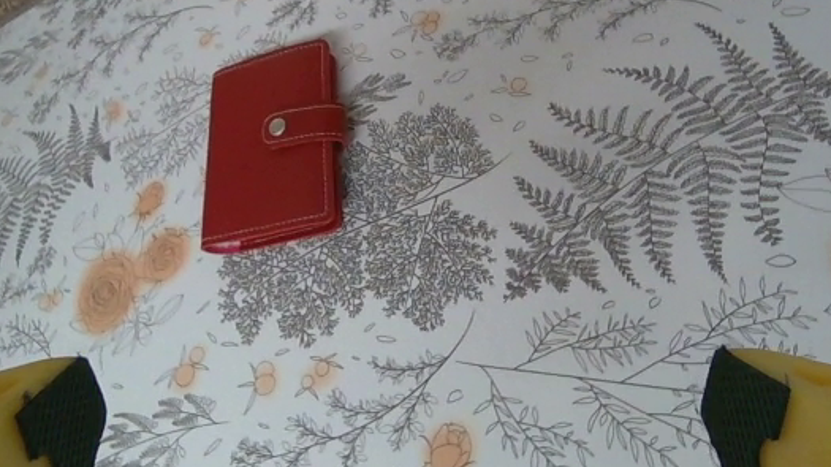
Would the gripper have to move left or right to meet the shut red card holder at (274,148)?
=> left
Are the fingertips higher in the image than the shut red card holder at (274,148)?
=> no
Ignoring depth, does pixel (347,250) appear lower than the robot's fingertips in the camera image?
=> no
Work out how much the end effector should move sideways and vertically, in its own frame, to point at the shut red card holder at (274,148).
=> 6.1 cm to the left / 6.0 cm down
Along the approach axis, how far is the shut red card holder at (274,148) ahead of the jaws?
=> ~21.2 cm
